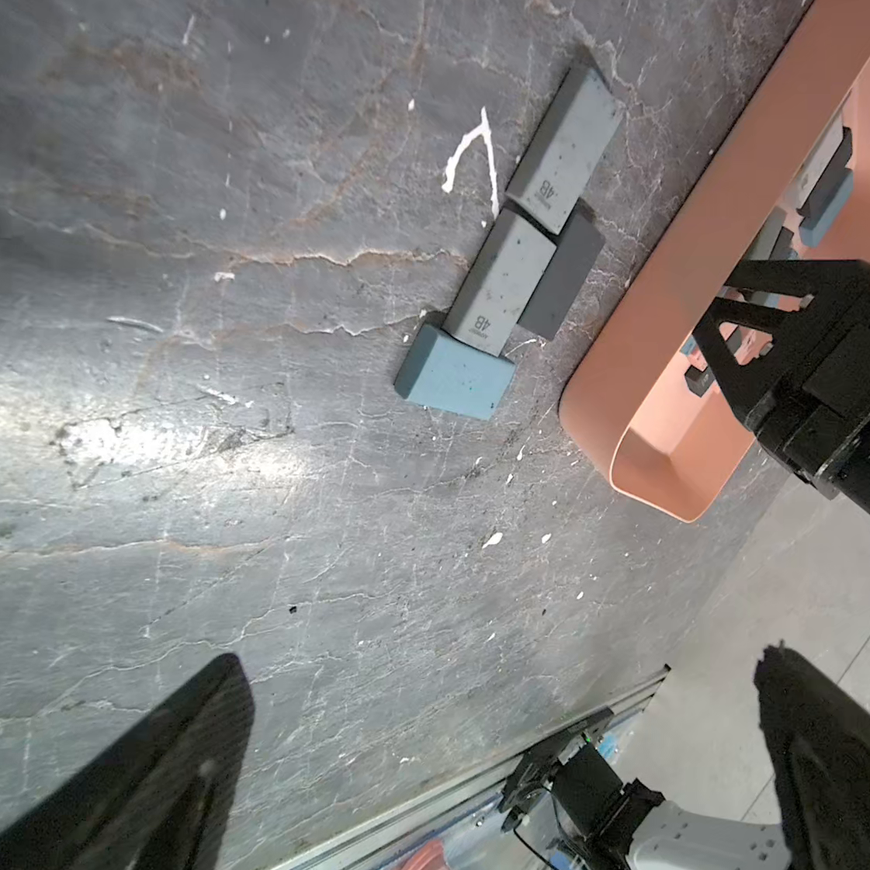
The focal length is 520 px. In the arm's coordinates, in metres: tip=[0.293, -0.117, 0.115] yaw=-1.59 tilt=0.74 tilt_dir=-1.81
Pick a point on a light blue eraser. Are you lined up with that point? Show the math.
Light blue eraser: pixel (454, 377)
Going straight down, the gripper lands at: (282, 413)
Gap right in the picture: about 0.056 m
Gap up in the picture: about -0.008 m, ignoring height (the point only appears above the landing spot because of the viewpoint)
Picture right, in the arm's axes = (cos(yaw), sin(yaw)) = (cos(-1.59), sin(-1.59)) = (-0.019, -1.000)
Picture up, in the arm's axes = (-sin(yaw), cos(yaw)) = (1.000, -0.019)
Move = gap right * picture right + gap up * picture up = 0.056 * (-0.019, -1.000) + (-0.008) * (1.000, -0.019) = (-0.009, -0.056) m
Target = tip + move = (0.293, -0.117) + (-0.009, -0.056) = (0.284, -0.173) m
Distance to move = sqrt((-0.009)^2 + (-0.056)^2) = 0.057 m
Lined up (within 0.02 m)? 0.057 >= 0.02, so no
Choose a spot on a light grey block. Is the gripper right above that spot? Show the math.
Light grey block: pixel (583, 115)
Going straight down, the gripper lands at: (282, 413)
Gap right in the picture: about 0.110 m
Gap up in the picture: about 0.066 m
Picture right, in the arm's axes = (cos(yaw), sin(yaw)) = (cos(-1.59), sin(-1.59)) = (-0.019, -1.000)
Picture up, in the arm's axes = (-sin(yaw), cos(yaw)) = (1.000, -0.019)
Move = gap right * picture right + gap up * picture up = 0.110 * (-0.019, -1.000) + 0.066 * (1.000, -0.019) = (0.064, -0.111) m
Target = tip + move = (0.293, -0.117) + (0.064, -0.111) = (0.357, -0.228) m
Distance to move = sqrt(0.064^2 + (-0.111)^2) = 0.128 m
Lined up (within 0.02 m)? 0.128 >= 0.02, so no
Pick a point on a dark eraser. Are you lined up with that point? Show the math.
Dark eraser: pixel (578, 251)
Going straight down, the gripper lands at: (282, 413)
Gap right in the picture: about 0.115 m
Gap up in the picture: about 0.021 m
Picture right, in the arm's axes = (cos(yaw), sin(yaw)) = (cos(-1.59), sin(-1.59)) = (-0.019, -1.000)
Picture up, in the arm's axes = (-sin(yaw), cos(yaw)) = (1.000, -0.019)
Move = gap right * picture right + gap up * picture up = 0.115 * (-0.019, -1.000) + 0.021 * (1.000, -0.019) = (0.019, -0.115) m
Target = tip + move = (0.293, -0.117) + (0.019, -0.115) = (0.312, -0.232) m
Distance to move = sqrt(0.019^2 + (-0.115)^2) = 0.117 m
Lined up (within 0.02 m)? 0.117 >= 0.02, so no
